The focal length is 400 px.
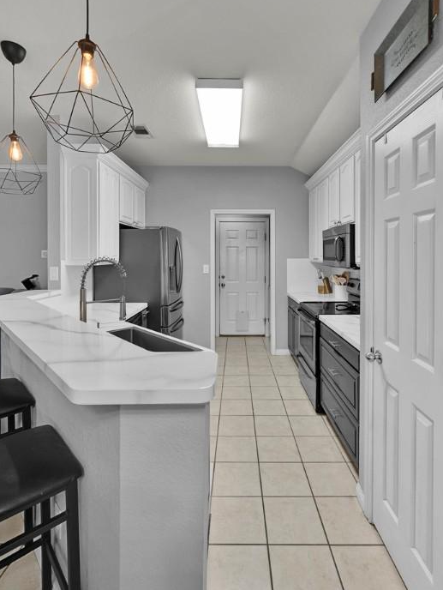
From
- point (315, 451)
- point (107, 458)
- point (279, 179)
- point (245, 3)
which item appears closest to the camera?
point (107, 458)

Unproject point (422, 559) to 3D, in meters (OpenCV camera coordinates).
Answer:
(0.73, 0.96, 1.43)

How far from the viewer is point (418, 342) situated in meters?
1.48

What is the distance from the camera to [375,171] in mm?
1901

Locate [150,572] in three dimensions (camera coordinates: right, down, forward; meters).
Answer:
(-0.18, 0.72, 1.02)

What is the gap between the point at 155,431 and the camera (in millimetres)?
1010

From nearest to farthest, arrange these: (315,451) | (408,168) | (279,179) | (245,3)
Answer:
1. (408,168)
2. (245,3)
3. (315,451)
4. (279,179)

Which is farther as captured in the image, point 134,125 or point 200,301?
point 200,301

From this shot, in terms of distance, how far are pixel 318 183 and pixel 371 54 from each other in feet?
8.90

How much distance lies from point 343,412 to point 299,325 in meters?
1.83

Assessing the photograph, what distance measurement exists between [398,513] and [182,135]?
3774 mm

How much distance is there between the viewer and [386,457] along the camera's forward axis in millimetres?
1788

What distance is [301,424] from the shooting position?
3.21 metres

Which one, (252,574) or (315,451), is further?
(315,451)

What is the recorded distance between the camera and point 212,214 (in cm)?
557

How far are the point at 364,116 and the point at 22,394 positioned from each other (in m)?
2.13

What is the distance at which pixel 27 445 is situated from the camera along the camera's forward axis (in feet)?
3.87

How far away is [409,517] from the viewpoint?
1.53m

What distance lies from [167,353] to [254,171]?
184 inches

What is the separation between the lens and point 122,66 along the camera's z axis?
273 cm

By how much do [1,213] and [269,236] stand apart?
377cm

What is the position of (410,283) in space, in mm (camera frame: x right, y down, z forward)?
(730, -44, 1536)

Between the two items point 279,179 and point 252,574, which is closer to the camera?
point 252,574
